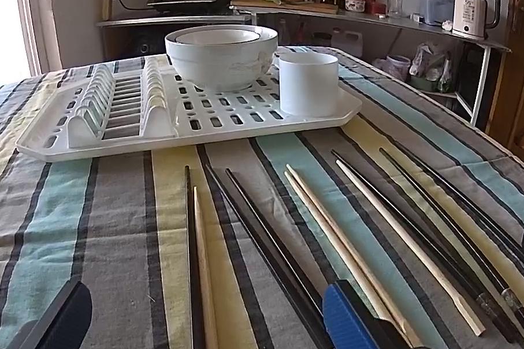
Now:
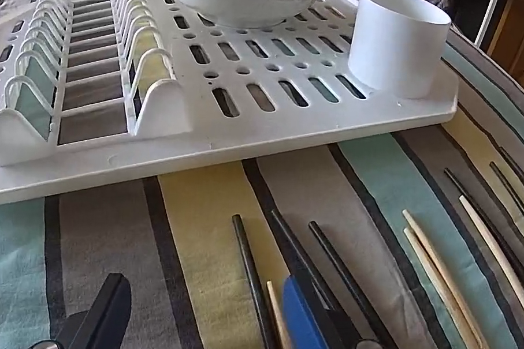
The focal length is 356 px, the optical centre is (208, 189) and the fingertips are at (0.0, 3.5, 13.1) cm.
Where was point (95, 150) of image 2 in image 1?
[121, 141]
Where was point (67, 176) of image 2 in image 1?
[105, 147]
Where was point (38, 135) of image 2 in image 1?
[92, 134]
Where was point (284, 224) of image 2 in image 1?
[211, 170]
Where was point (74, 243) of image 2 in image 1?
[104, 176]
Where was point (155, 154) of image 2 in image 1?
[150, 142]
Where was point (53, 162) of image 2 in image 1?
[98, 146]
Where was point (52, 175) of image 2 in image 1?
[97, 148]
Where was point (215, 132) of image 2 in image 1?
[184, 134]
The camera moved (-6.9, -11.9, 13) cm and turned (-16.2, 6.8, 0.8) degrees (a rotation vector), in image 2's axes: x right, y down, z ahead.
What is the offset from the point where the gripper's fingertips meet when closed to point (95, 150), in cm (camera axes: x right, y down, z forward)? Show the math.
In image 1: (121, 141)
Lens distortion: small
Without the rotation = (121, 141) rotated by (16.2, -6.8, -0.8) degrees = (63, 29)
Disparity in y = 29 - 150 = -121 px
Pixels from centre = 29 - 189 = -160 px
Depth = (focal length * move down - pixels from centre * move ahead) / disparity = (356 * (-11.9) - (-160) * 13) / (-121) = (-4236.4 - (-2080)) / (-121) = -2156.4 / (-121) = 17.8 cm
Right of the camera ~ -5.9 cm
Down from the camera ~ -2.0 cm
Offset = (right, down, depth) - fingertips = (-5.9, -2.0, 17.8) - (0.0, 3.5, 13.1) = (-5.9, -5.5, 4.7) cm
Between the fingers? no
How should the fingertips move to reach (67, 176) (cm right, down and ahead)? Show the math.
In image 1: (105, 147)
Lens distortion: small
Without the rotation = (105, 147) rotated by (16.2, -6.8, -0.8) degrees = (45, 36)
Disparity in y = 36 - 176 = -140 px
Pixels from centre = 36 - 189 = -153 px
Depth = (focal length * move down - pixels from centre * move ahead) / disparity = (356 * (-11.9) - (-153) * 13) / (-140) = (-4236.4 - (-1989)) / (-140) = -2247.4 / (-140) = 16.1 cm
Right of the camera ~ -6.7 cm
Down from the camera ~ -0.6 cm
Offset = (right, down, depth) - fingertips = (-6.7, -0.6, 16.1) - (0.0, 3.5, 13.1) = (-6.7, -4.1, 3.0) cm
Between the fingers? no
